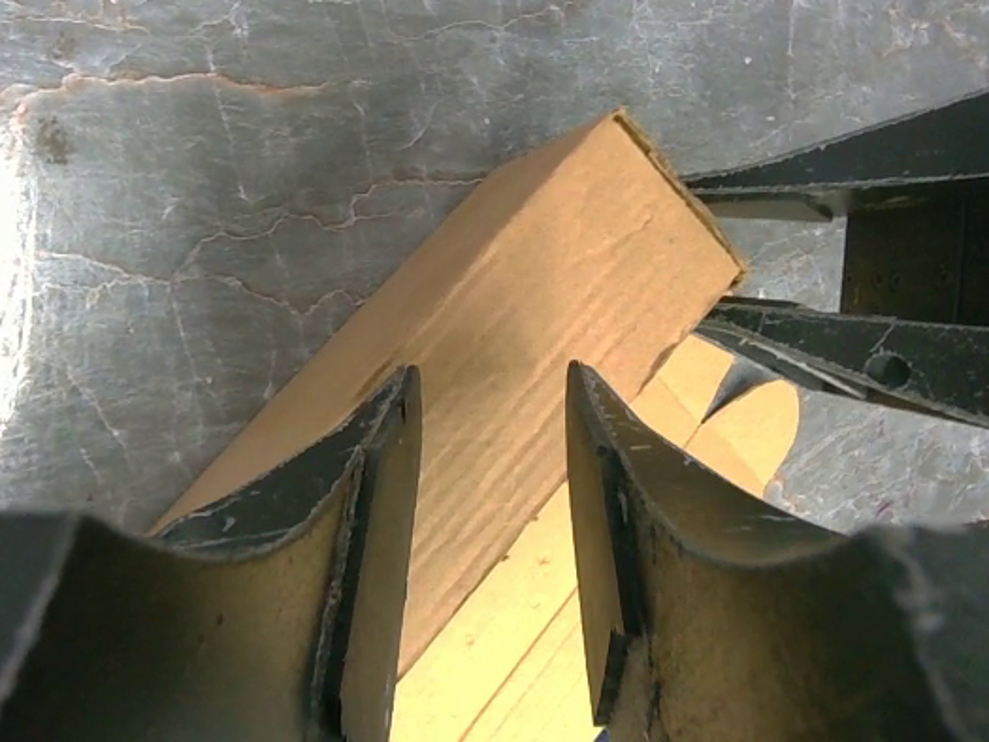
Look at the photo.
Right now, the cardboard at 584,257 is 37 millimetres from the gripper tips.
